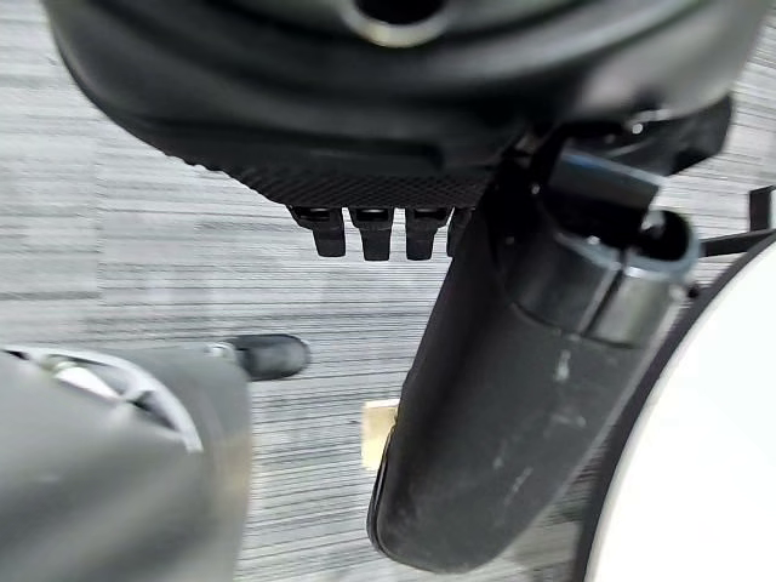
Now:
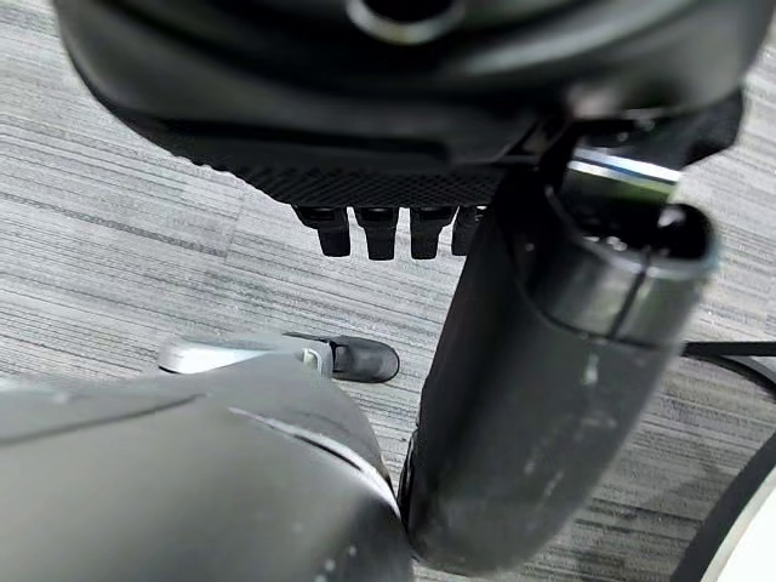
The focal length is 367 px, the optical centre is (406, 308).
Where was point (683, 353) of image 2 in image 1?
hidden
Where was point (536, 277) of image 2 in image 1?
on the gripper
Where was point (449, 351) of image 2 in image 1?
on the gripper
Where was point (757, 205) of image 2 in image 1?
hidden
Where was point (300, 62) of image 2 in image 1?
on the gripper
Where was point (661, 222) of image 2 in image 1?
on the gripper
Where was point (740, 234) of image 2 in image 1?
hidden
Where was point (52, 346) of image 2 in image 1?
out of view
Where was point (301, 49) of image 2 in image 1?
on the gripper
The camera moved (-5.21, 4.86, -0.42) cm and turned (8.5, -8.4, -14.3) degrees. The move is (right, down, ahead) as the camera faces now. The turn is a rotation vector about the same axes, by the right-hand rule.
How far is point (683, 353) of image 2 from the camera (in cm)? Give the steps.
In image 1: hidden, so can't triangulate
Depth by eye ≈ 63.4 cm
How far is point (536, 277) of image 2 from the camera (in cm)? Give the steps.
In image 1: it moves with the camera, so can't triangulate
Depth by eye ≈ 4.6 cm
